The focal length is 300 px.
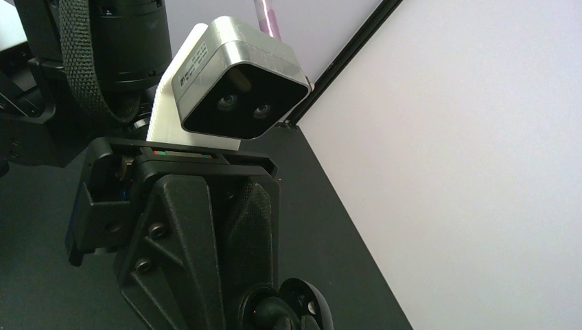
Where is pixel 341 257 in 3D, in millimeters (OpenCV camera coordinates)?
(127, 216, 702)

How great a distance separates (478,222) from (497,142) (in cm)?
16.7

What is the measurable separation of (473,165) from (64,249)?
736 millimetres

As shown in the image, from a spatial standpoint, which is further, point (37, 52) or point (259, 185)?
point (37, 52)

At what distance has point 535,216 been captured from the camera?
548 millimetres

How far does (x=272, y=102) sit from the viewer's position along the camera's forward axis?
11.9 centimetres

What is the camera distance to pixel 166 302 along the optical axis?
0.409 feet

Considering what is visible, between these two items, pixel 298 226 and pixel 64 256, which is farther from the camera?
pixel 298 226

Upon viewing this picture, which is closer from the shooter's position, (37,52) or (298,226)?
(37,52)

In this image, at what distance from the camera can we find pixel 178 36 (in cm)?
59.4

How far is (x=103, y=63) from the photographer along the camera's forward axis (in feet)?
0.503

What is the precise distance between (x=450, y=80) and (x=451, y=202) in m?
0.272

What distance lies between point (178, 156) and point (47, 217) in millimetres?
398

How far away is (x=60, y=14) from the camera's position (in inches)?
5.43

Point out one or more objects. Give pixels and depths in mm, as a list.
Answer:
- case [305, 309]: 122 mm

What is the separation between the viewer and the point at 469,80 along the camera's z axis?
2.069ft

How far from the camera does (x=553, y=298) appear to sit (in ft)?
1.737

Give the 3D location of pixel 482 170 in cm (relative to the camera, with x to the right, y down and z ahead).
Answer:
(40.4, 0.9, 61.0)
